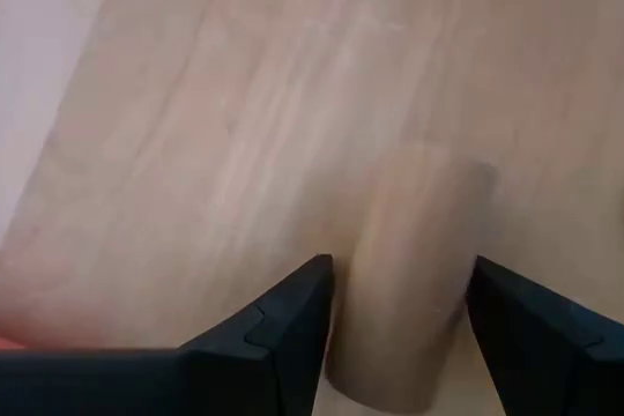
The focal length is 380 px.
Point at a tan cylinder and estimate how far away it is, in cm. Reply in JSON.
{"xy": [415, 208], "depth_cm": 9.0}
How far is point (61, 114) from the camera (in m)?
0.102
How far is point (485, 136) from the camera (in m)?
0.115
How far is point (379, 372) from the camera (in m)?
0.091
